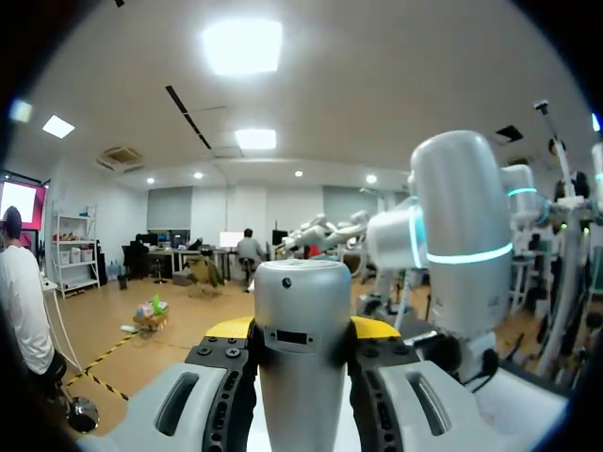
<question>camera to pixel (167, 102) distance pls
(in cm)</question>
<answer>149.4 centimetres.</answer>
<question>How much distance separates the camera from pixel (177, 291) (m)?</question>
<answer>3.215 metres.</answer>
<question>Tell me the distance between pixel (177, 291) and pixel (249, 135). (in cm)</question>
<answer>316.0 centimetres.</answer>
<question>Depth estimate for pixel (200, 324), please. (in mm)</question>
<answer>2052 millimetres.</answer>
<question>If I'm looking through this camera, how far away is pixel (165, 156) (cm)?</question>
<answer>287.2 centimetres.</answer>
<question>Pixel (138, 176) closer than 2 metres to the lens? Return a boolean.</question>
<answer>False</answer>
